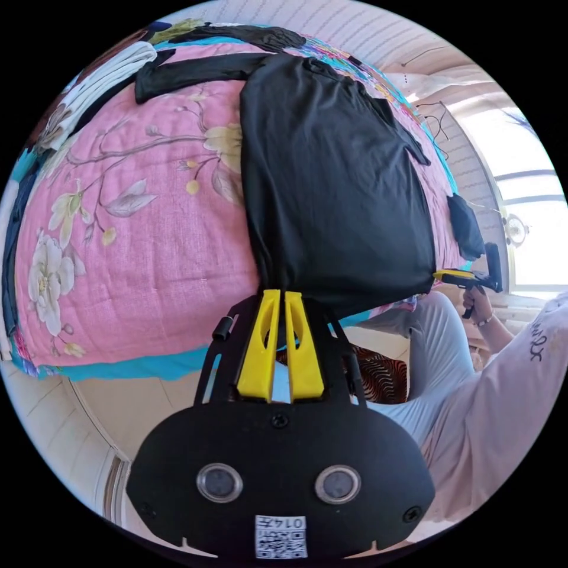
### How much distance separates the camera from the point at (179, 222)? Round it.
About 13 centimeters.

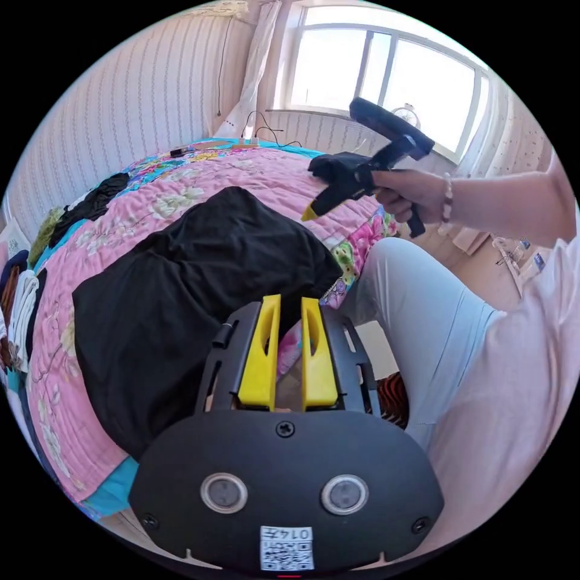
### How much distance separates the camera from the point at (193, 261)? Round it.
About 24 centimeters.

